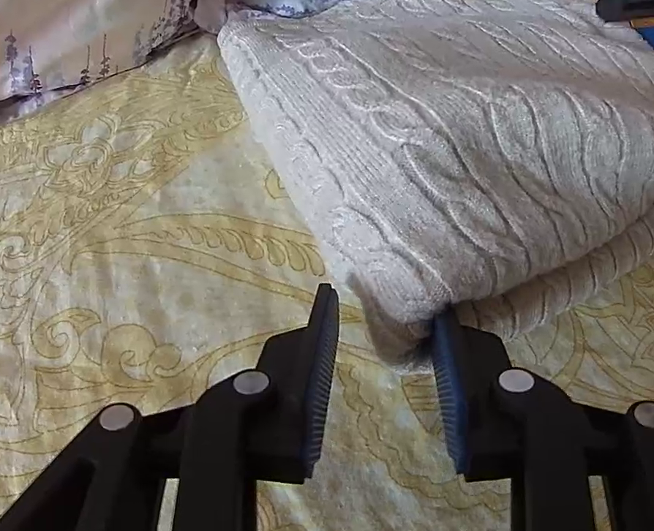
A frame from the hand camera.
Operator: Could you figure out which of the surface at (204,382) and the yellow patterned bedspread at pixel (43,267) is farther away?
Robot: yellow patterned bedspread at pixel (43,267)
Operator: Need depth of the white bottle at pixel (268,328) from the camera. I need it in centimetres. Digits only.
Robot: Not in view
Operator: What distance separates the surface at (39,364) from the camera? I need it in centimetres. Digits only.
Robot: 13.7
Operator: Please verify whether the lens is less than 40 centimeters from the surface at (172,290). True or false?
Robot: True
